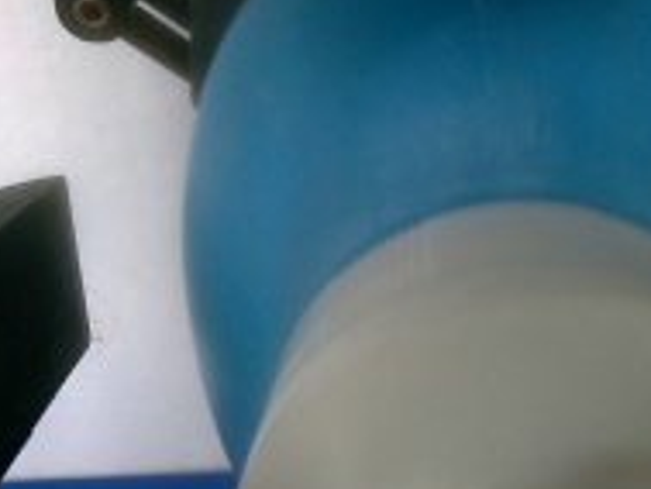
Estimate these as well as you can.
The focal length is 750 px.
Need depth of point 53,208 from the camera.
9.3 centimeters, roughly.
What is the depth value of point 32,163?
It's 27.5 centimeters away.
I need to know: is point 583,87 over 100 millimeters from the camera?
Nope
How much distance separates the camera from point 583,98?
8.3 centimeters, roughly.
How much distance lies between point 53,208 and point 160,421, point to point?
Roughly 23.1 centimeters in a straight line.
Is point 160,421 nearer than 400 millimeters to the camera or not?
Yep
